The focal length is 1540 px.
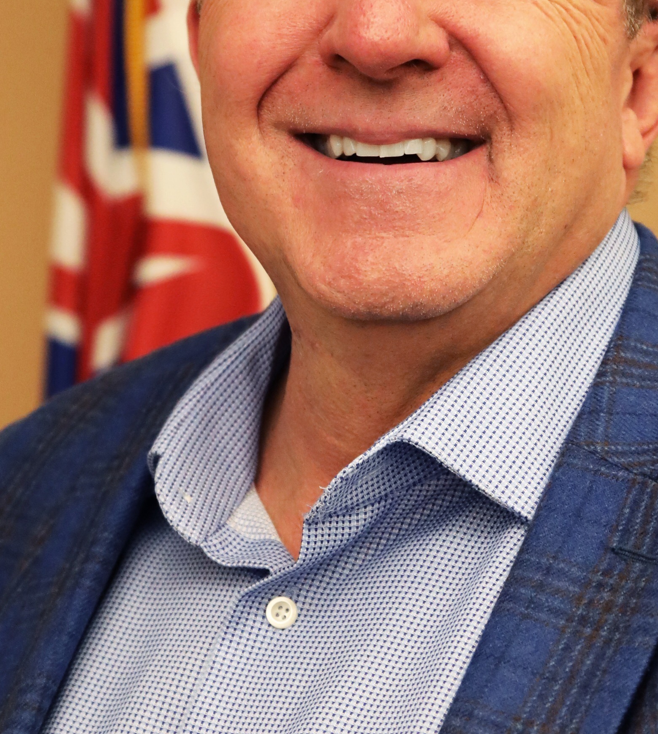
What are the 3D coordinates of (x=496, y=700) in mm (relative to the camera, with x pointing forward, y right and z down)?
(927, 100, 199)

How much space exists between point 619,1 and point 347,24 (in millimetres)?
237

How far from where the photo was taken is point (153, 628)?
3.76 ft

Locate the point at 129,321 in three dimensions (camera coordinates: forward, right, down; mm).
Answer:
(2350, -302, -70)

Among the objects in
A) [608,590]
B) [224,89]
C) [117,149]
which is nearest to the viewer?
[608,590]

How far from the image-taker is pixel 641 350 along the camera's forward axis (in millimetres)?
1093

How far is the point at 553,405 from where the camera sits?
42.1 inches

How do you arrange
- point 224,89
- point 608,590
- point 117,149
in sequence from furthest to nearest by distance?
point 117,149 → point 224,89 → point 608,590

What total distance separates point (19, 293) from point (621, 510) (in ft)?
6.18

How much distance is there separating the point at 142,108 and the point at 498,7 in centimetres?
132

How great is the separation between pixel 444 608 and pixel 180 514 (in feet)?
0.81

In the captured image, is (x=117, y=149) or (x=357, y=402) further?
(x=117, y=149)

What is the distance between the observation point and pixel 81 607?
3.82 feet

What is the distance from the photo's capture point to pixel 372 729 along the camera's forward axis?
972 millimetres

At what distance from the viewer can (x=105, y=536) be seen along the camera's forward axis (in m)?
1.20

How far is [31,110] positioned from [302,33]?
1677mm

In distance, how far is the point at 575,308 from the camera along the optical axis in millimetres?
1120

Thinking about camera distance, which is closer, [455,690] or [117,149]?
[455,690]

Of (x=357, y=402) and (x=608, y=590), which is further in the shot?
(x=357, y=402)

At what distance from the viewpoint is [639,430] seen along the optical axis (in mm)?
1033

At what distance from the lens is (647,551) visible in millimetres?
964

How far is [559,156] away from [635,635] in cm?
35

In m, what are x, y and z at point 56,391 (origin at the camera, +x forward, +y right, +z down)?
(2.46, -0.43, 0.04)
